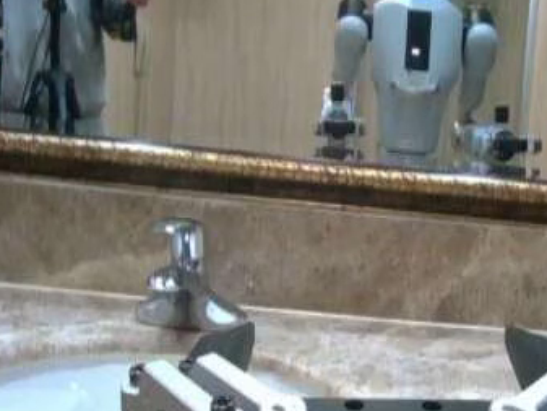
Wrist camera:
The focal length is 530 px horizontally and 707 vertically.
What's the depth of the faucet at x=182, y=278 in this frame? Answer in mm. 348 mm
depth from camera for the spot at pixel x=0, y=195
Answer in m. 0.393 m
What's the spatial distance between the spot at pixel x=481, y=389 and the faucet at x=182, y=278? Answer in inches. 7.3 in
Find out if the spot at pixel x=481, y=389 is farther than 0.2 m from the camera yes
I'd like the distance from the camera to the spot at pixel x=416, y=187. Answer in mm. 346 mm
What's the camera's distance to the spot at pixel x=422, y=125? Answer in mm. 704 mm
